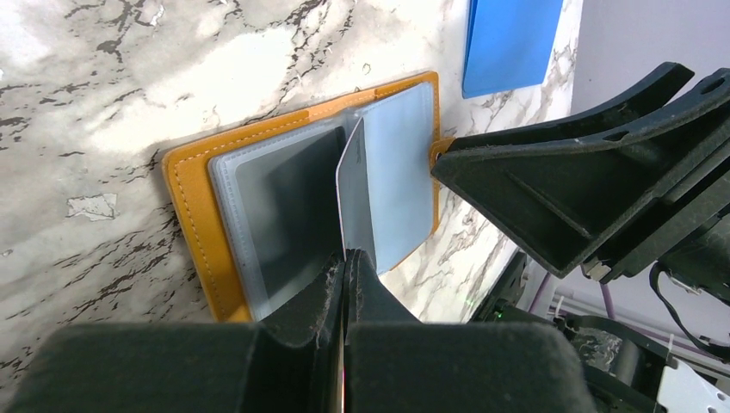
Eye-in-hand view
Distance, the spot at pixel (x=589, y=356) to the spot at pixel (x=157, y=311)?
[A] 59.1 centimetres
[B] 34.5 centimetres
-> B
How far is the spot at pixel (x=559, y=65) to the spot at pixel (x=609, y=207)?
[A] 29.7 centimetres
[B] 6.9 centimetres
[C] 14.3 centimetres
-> A
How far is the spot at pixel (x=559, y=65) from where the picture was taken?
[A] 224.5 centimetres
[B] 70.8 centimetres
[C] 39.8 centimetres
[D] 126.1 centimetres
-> C
